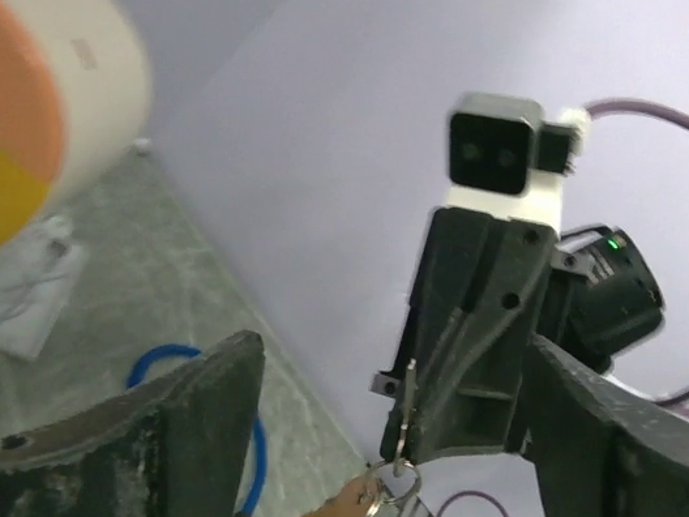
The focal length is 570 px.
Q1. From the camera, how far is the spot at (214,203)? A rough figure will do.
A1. 95 cm

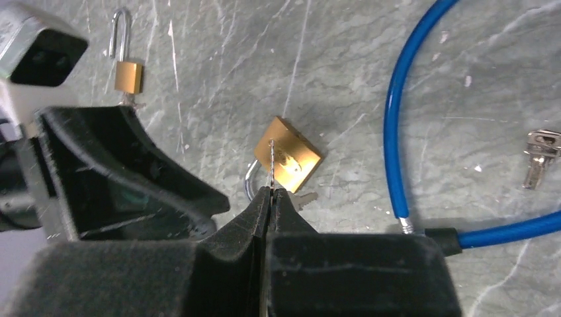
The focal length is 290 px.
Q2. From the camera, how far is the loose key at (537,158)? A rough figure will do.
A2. 20 cm

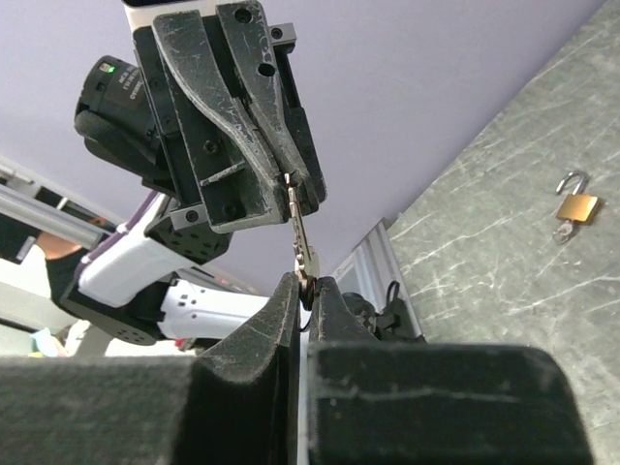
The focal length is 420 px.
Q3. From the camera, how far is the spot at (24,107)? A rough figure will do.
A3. 68 cm

